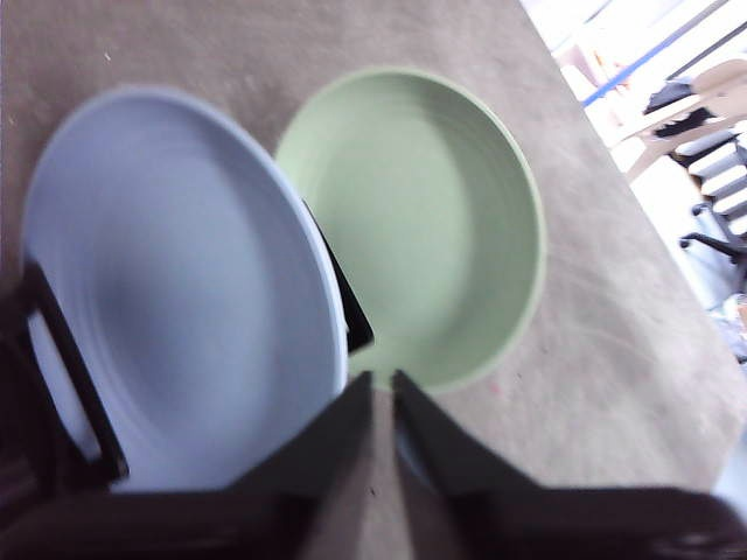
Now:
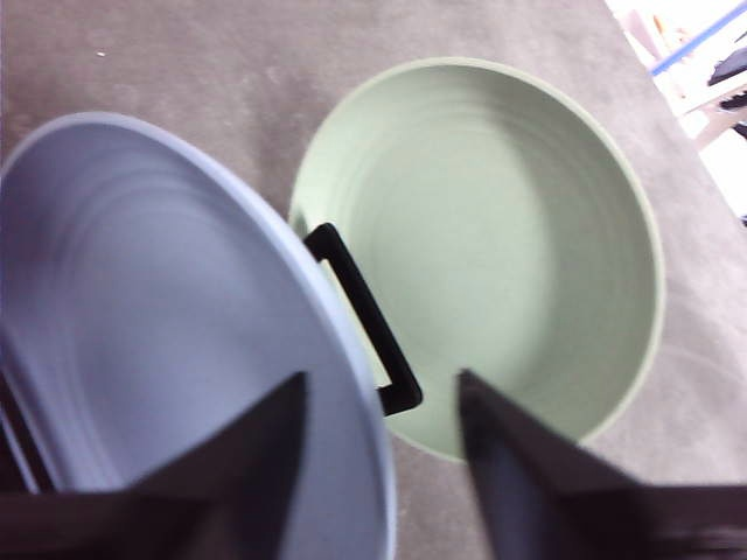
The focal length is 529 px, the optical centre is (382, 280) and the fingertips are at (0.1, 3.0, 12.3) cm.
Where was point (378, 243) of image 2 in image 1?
[339, 219]
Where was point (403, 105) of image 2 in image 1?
[360, 104]
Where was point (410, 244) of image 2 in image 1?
[364, 219]
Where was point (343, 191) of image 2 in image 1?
[311, 175]
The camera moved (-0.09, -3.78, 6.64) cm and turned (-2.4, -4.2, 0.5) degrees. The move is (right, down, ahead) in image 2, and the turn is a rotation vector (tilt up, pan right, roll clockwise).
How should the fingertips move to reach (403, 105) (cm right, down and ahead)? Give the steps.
Match in image 1: (360, 104)
Lens distortion: small
Corrected for the turn = (360, 104) rotated by (2.4, 4.2, -0.5) degrees = (397, 79)
Shift in y = 79 - 105 = -26 px
Pixels from centre = 79 - 280 = -201 px
Depth = (focal length × move down - pixels from centre × move ahead) / shift = (529 × (-3.78) - (-201) × 6.64) / (-26) = (-1999.62 - (-1334.64)) / (-26) = -664.98 / (-26) = 25.6 cm
Right of the camera = (x - centre x) × depth / focal length = (403 - 382) × 25.6 / 529 = 1.0 cm
Down from the camera = (y - centre y) × depth / focal length = (105 - 280) × 25.6 / 529 = -8.5 cm
Offset = (right, down, depth) - fingertips = (1.0, -8.5, 25.6) - (0.1, 3.0, 12.3) = (0.9, -11.5, 13.3) cm
If I closed now, would that point be between the fingertips? no
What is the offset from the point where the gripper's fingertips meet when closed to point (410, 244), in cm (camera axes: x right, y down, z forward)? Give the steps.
Match in image 1: (364, 219)
Lens distortion: small
Corrected for the turn = (364, 219) rotated by (2.4, 4.2, -0.5) degrees = (402, 196)
Shift in y = 196 - 244 = -48 px
Pixels from centre = 196 - 280 = -84 px
Depth = (focal length × move down - pixels from centre × move ahead) / shift = (529 × (-3.78) - (-84) × 6.64) / (-48) = (-1999.62 - (-557.76)) / (-48) = -1441.86 / (-48) = 30.0 cm
Right of the camera = (x - centre x) × depth / focal length = (410 - 382) × 30.0 / 529 = 1.6 cm
Down from the camera = (y - centre y) × depth / focal length = (244 - 280) × 30.0 / 529 = -2.0 cm
Offset = (right, down, depth) - fingertips = (1.6, -2.0, 30.0) - (0.1, 3.0, 12.3) = (1.5, -5.0, 17.7) cm
If I closed now, would that point be between the fingertips? no
